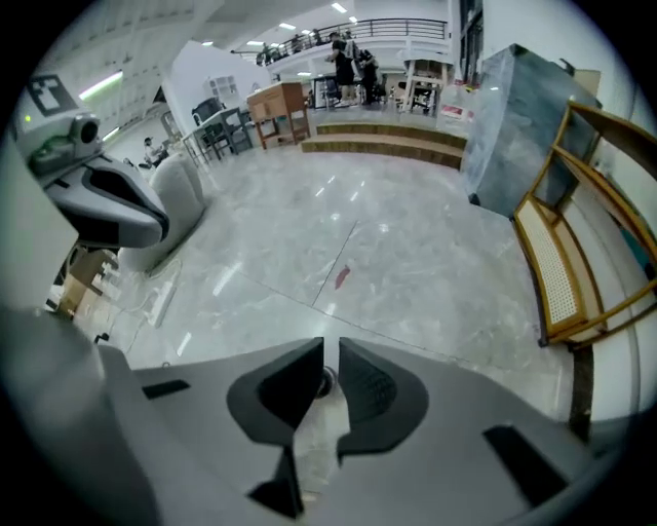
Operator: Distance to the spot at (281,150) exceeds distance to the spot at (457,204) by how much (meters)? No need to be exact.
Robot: 1.01
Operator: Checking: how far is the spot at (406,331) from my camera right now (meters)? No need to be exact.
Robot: 0.38
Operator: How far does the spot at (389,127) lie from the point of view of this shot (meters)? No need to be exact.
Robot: 1.17
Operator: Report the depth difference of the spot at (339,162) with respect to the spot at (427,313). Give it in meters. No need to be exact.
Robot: 0.71
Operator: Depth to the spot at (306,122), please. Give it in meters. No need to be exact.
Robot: 1.72
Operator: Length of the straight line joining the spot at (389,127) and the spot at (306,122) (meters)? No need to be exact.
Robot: 1.24
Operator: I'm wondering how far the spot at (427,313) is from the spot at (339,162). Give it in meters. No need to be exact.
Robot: 1.19
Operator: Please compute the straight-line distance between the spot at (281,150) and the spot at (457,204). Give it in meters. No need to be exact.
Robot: 1.98
